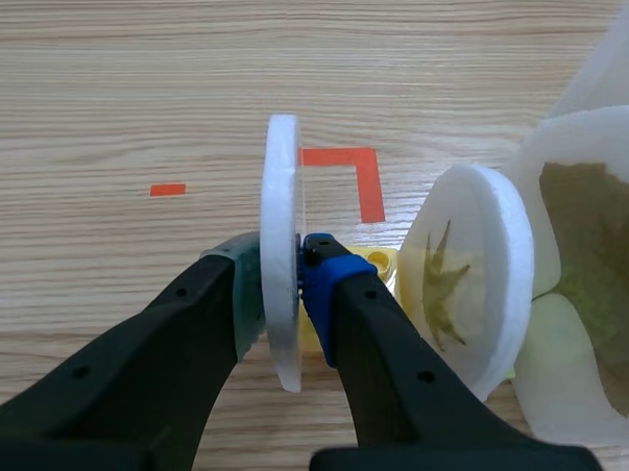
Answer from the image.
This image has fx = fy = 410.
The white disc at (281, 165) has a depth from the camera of 9.1 centimetres.
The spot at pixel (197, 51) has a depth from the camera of 22.4 centimetres.
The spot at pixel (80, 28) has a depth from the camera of 22.8 centimetres.
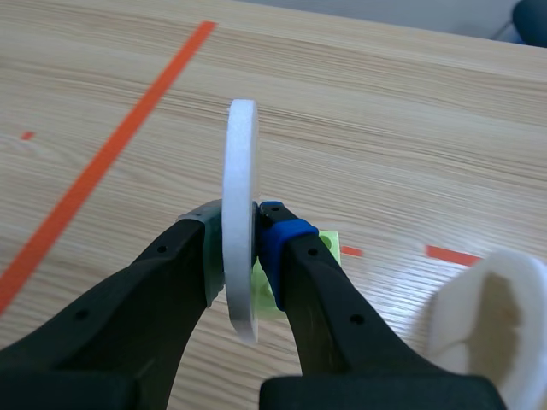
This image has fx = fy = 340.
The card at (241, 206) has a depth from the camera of 8.4 centimetres.
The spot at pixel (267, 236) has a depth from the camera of 10.6 centimetres.
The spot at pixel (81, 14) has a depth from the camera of 42.1 centimetres.
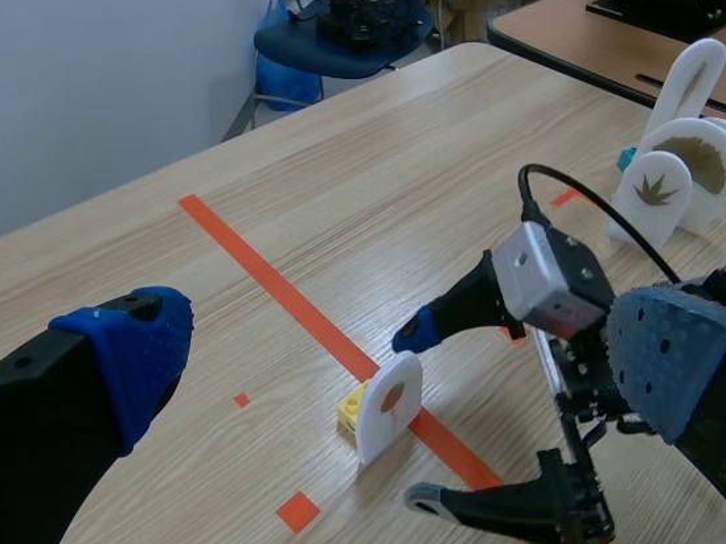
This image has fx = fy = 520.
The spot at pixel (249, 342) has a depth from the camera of 40.2 centimetres.
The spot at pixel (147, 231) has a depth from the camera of 49.0 centimetres.
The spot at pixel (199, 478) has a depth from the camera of 32.7 centimetres.
